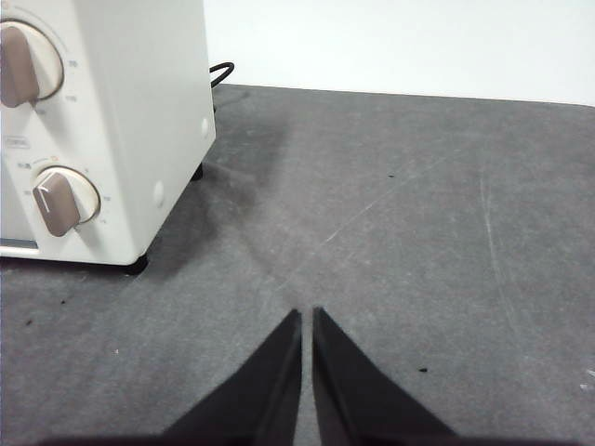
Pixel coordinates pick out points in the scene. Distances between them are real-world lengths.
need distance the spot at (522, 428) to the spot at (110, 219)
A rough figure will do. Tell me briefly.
Looks like 253 millimetres.
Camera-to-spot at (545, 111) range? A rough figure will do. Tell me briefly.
Somewhere near 625 millimetres.
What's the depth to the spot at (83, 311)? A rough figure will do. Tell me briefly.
Somewhere near 270 millimetres.
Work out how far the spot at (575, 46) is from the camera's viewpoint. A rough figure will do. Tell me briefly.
Around 597 millimetres.
